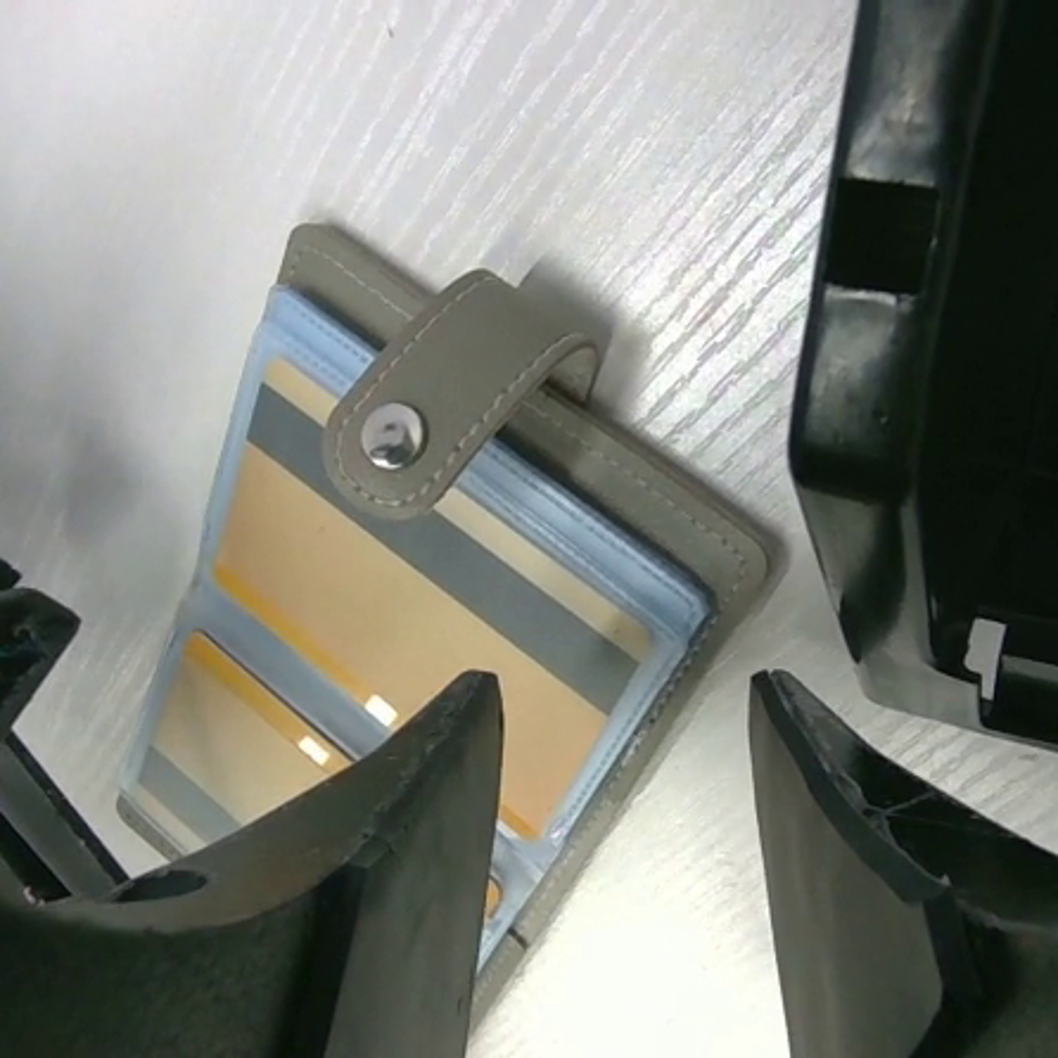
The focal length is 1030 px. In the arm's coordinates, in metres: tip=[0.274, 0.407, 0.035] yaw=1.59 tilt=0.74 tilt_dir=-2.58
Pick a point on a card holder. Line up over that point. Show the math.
Card holder: pixel (487, 544)
Spot straight below the gripper: (681, 641)
Gap right in the picture ≈ -0.036 m
Gap up in the picture ≈ 0.013 m
Picture right, in the arm's axes = (cos(yaw), sin(yaw)) = (cos(1.59), sin(1.59)) = (-0.019, 1.000)
Picture up, in the arm's axes = (-sin(yaw), cos(yaw)) = (-1.000, -0.019)
Move = gap right × picture right + gap up × picture up = -0.036 × (-0.019, 1.000) + 0.013 × (-1.000, -0.019) = (-0.012, -0.036) m
Target = tip + move = (0.274, 0.407) + (-0.012, -0.036) = (0.262, 0.371) m
Distance to move = √((-0.012)² + (-0.036)²) = 0.038 m
Lined up before moving (within 0.02 m)? 0.038 ≥ 0.02, so no
